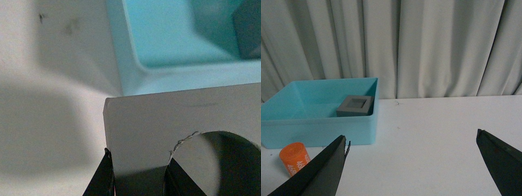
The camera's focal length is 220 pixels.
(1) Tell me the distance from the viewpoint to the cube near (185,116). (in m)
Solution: 0.092m
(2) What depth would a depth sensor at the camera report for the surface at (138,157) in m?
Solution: 0.086m
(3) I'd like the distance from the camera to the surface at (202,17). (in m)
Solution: 0.366m
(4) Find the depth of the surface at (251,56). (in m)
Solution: 0.328m
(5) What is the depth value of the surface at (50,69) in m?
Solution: 0.281m
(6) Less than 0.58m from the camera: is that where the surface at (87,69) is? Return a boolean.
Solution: true
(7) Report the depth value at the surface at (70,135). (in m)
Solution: 0.256m
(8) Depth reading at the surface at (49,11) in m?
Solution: 0.314m
